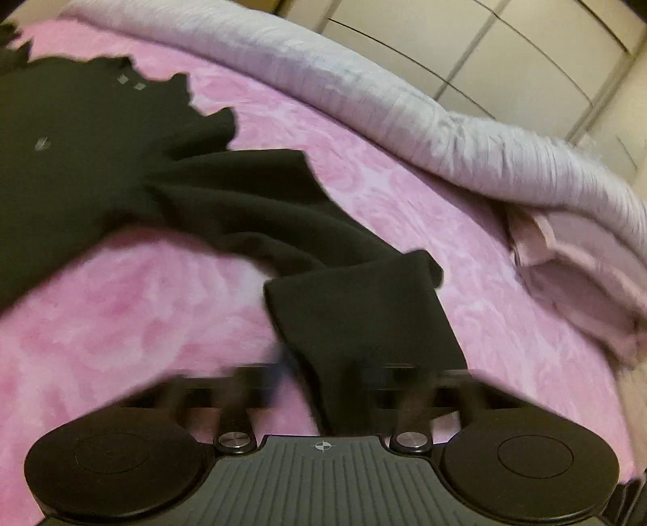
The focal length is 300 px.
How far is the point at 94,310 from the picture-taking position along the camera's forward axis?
0.395 ft

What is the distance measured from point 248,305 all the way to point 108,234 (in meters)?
0.095

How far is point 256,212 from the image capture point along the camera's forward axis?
176 millimetres

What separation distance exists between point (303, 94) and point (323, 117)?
5.5 centimetres

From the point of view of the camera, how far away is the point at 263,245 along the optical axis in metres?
0.176

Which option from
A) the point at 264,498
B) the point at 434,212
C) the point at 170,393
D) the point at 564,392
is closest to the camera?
the point at 264,498

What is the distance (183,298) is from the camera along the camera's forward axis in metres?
0.147

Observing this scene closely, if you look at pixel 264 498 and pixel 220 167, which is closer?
pixel 264 498

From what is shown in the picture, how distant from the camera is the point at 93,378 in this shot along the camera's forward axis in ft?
0.329

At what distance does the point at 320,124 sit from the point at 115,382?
0.438m

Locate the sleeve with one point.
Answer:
[356, 320]

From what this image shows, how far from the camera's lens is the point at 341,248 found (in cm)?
19.7

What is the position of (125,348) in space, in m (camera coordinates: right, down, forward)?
(-0.098, 0.032, 0.118)

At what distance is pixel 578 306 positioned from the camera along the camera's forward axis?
36.2 cm

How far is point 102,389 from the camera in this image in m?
0.100

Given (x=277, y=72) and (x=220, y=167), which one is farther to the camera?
(x=277, y=72)

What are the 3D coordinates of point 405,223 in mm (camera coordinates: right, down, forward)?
(86, -67, 325)

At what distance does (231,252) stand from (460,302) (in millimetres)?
215
